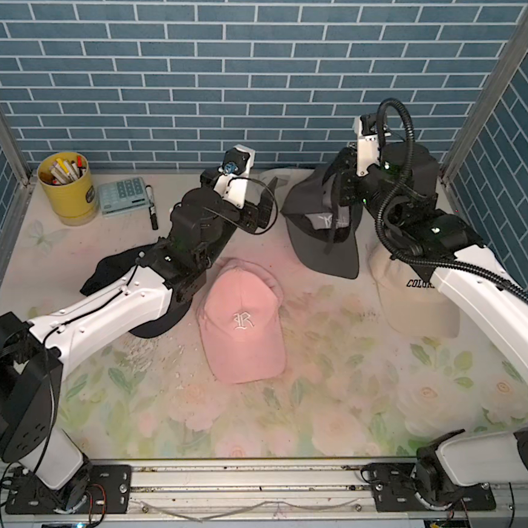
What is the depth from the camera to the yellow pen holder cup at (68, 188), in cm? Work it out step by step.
Edge pixels: (68, 151), (68, 224)
Physical size ≈ 17.8 cm
Size in pixels = 224 − 151 = 73 px
Focal length ≈ 450 px
Depth = focal length × physical size ÷ size in pixels = 450 × 17.8 ÷ 73 = 109.7 cm
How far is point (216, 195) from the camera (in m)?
0.61
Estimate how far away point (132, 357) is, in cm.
90.0
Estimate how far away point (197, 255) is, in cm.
61.0
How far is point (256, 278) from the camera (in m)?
0.92
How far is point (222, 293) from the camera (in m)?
0.93
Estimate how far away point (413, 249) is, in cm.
54.7
